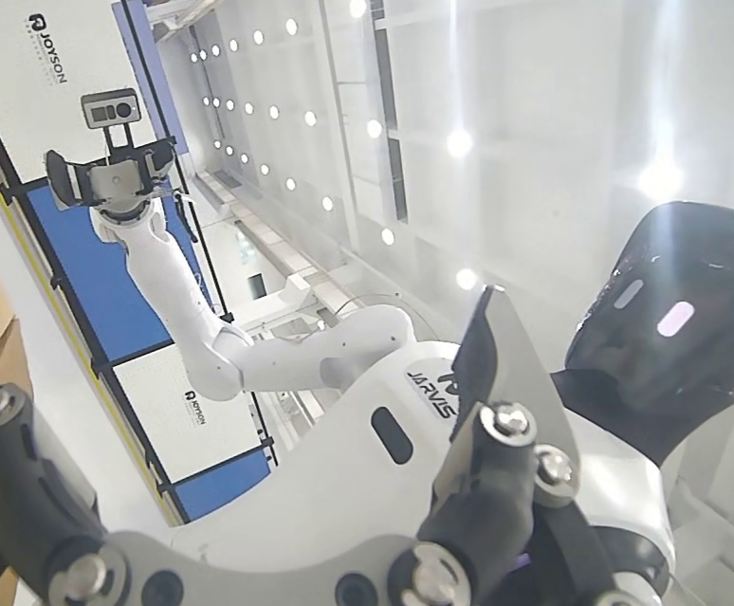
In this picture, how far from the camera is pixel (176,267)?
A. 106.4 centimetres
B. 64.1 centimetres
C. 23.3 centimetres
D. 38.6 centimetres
B

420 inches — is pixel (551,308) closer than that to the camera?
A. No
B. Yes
B

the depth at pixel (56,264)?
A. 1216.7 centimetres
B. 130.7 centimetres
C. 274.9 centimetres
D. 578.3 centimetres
C

